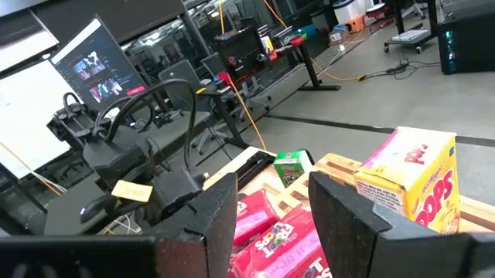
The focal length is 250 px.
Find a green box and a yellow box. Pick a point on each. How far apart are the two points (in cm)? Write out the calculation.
Green box: pixel (292, 165), depth ≈ 56.1 cm
Yellow box: pixel (406, 177), depth ≈ 17.2 cm
Difference in the image plane ≈ 3.7 cm
Depth difference = 56.1 - 17.2 = 38.9 cm
Total distance = √(difference in the image plane² + depth difference²) = √(3.7² + 38.9²) = 39.1 cm
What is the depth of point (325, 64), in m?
4.143
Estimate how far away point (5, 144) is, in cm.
289.1
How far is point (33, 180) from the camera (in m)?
3.036
